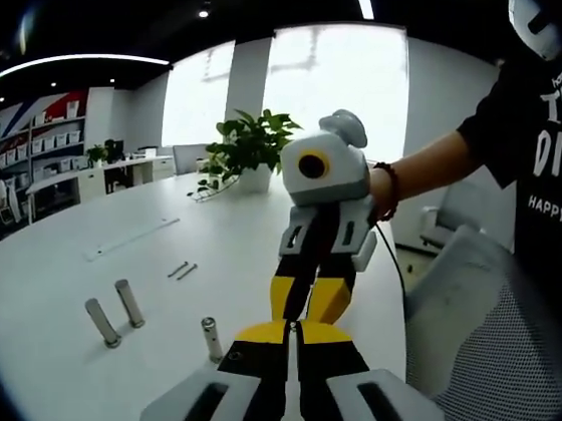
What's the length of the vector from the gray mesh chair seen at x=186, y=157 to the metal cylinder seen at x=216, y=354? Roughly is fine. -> About 174 centimetres.
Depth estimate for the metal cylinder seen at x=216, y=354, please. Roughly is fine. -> About 18 centimetres.
